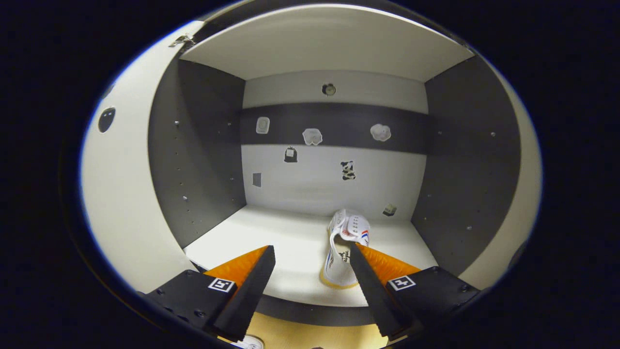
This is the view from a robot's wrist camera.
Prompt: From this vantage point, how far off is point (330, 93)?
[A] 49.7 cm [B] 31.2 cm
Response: B

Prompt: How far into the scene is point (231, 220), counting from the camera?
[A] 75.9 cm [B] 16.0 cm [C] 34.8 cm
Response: C

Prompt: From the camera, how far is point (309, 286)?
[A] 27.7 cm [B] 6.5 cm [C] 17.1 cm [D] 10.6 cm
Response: C

